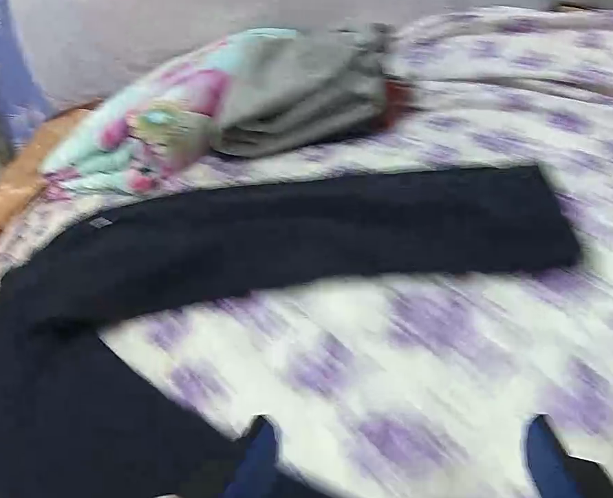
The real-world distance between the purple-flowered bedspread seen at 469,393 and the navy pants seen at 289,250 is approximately 19 centimeters.
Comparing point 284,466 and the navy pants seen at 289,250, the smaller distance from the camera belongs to point 284,466.
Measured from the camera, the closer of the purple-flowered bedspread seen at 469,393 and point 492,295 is the purple-flowered bedspread seen at 469,393.
